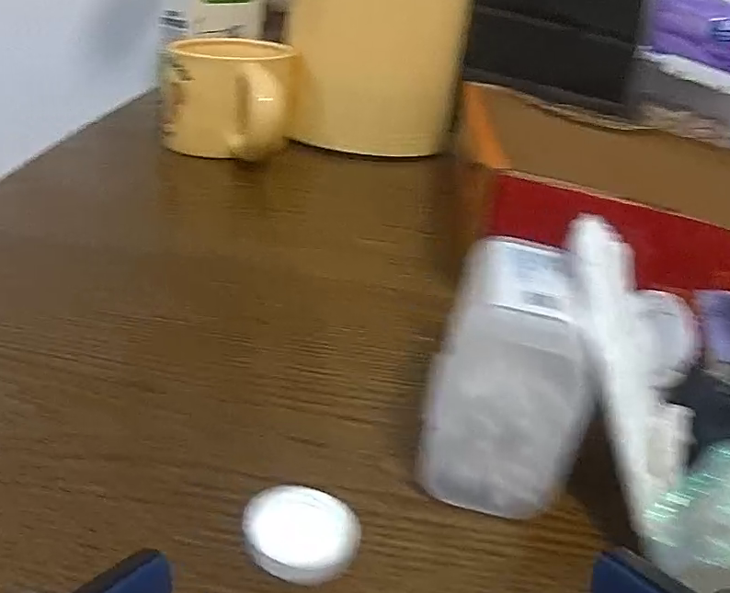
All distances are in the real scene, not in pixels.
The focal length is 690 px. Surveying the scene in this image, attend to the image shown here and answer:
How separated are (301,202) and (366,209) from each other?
0.136ft

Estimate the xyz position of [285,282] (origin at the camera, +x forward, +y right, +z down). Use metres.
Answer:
(0.337, -0.039, -0.007)

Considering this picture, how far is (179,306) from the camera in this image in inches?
12.04

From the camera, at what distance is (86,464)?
211 mm

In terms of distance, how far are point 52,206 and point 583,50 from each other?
18.90 inches

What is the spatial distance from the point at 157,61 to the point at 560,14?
459mm

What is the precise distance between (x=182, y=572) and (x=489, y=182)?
22.2cm

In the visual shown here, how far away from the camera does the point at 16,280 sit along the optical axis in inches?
12.21

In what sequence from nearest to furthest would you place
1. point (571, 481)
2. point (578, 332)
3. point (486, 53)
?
point (578, 332)
point (571, 481)
point (486, 53)

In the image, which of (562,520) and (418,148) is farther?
(418,148)

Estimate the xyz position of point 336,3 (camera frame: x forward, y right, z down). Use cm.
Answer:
(47.8, -2.2, -21.8)

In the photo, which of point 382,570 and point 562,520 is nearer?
point 382,570

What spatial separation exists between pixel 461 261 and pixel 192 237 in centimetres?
15.0

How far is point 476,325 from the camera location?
0.647 ft

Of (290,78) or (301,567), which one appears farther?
(290,78)

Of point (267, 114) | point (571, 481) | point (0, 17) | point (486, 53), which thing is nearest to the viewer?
point (571, 481)

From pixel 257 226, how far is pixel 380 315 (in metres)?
0.111

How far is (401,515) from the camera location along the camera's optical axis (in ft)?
0.691

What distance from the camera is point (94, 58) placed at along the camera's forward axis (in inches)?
30.27

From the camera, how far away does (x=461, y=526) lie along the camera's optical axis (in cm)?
20.9

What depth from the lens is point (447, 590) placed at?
7.32 inches

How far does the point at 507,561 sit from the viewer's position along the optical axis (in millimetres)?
198

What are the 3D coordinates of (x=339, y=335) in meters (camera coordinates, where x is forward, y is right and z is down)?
(0.300, -0.011, 0.017)
